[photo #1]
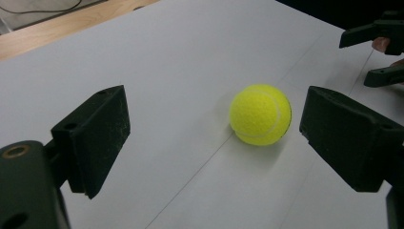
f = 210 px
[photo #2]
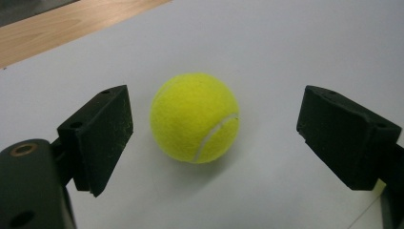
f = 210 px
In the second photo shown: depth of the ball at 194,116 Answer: I'd say 0.124 m.
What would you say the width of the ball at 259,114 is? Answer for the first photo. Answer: Just about 0.061 m.
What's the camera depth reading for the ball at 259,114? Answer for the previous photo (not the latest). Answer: Estimated at 0.196 m.
